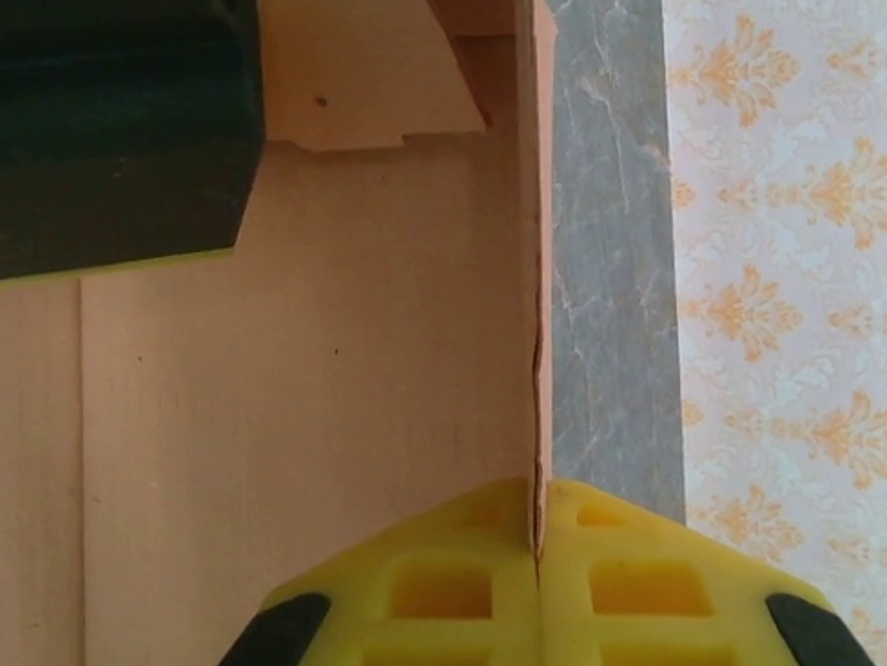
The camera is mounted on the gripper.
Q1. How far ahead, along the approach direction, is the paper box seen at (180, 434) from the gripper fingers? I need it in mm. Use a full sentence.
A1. Along where the gripper points, the separation between its tips and the paper box seen at (180, 434) is 39 mm.

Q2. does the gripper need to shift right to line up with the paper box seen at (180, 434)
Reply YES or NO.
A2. NO

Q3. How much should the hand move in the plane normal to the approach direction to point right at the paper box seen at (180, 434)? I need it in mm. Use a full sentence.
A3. To line the gripper up with the paper box seen at (180, 434) in its own frame, it should move 71 mm to the left and 20 mm down.

